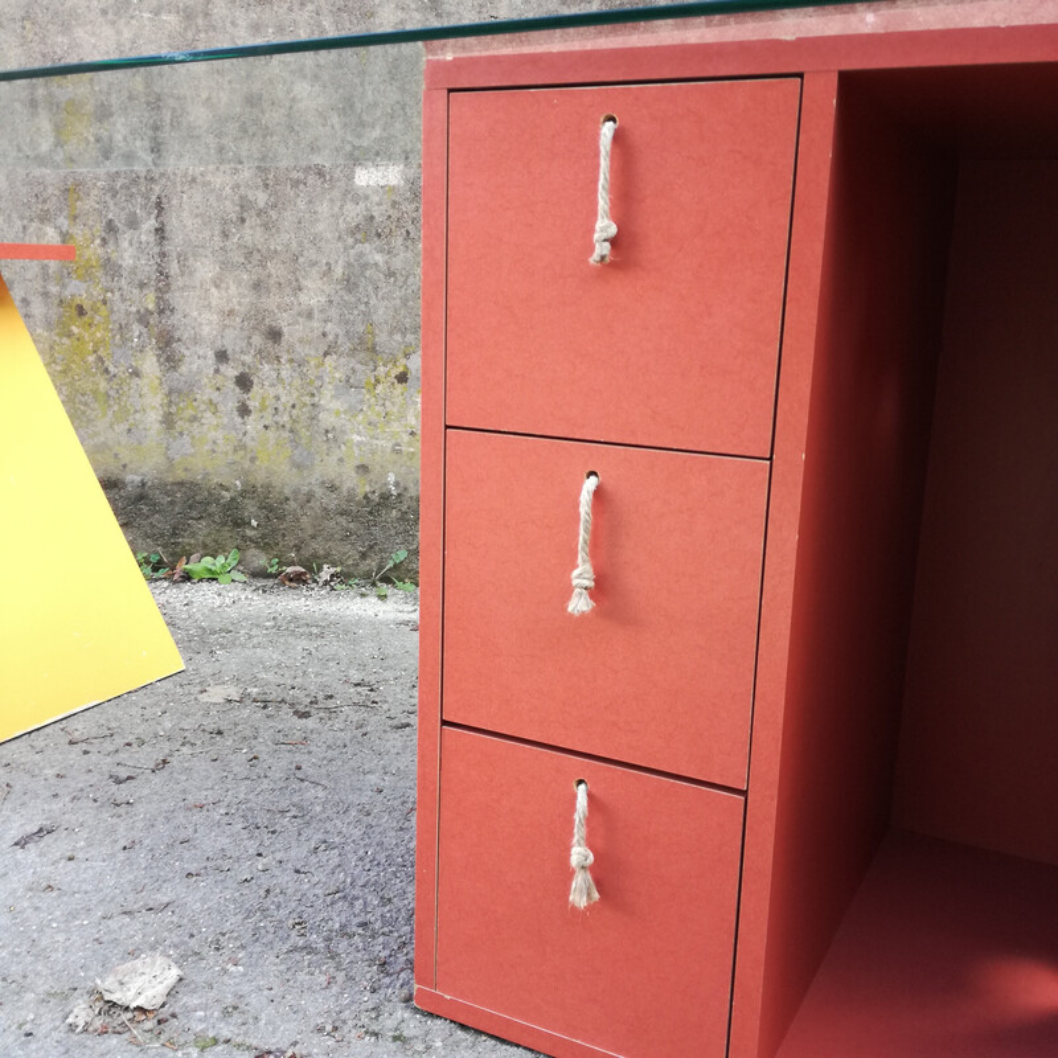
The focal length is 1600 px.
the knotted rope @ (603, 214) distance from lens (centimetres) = 99.7
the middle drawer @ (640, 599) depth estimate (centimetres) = 104.8
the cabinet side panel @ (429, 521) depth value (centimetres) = 111.1
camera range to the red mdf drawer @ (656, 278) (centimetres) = 100.4
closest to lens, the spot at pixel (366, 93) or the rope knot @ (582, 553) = rope knot @ (582, 553)
